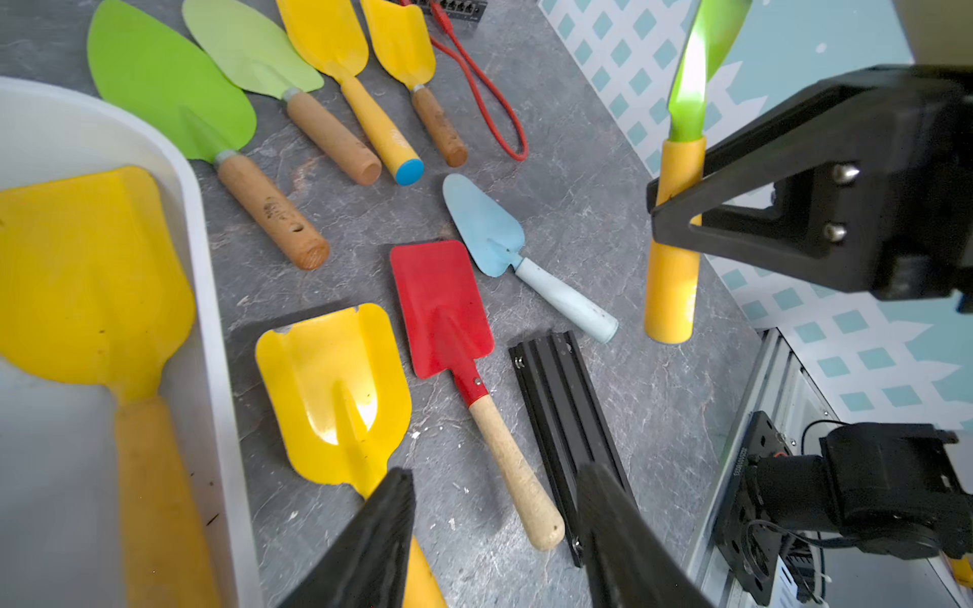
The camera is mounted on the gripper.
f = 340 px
<question>If the lens is focused on the light blue trowel, should I tell the photographer to turn the focus nearer or farther to sharpen the yellow handle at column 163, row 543?
[A] farther [B] nearer</question>
<answer>[B]</answer>
<question>If the yellow handle were put where the red shovel is and the red shovel where the yellow handle is, would the red shovel be moving away from the camera?
[A] yes [B] no</question>
<answer>[B]</answer>
<question>Would the test x < width / 2 evaluate to true for the yellow handle?
[A] no [B] yes</question>
<answer>[B]</answer>
<question>If the arm carries something sideways from the yellow handle to the light blue trowel, which direction does it move across the picture, right or left?
[A] left [B] right</question>
<answer>[B]</answer>
